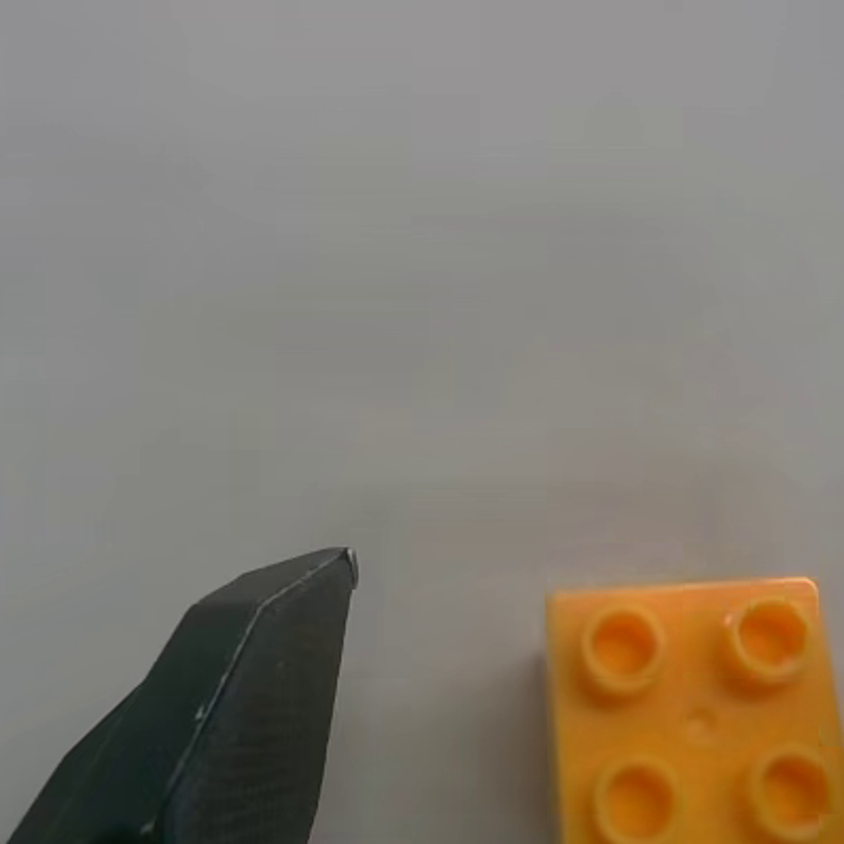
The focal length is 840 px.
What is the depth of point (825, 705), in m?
0.09
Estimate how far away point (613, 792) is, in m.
0.09
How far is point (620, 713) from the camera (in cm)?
9.1
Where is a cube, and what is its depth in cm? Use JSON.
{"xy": [705, 732], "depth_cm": 9.0}
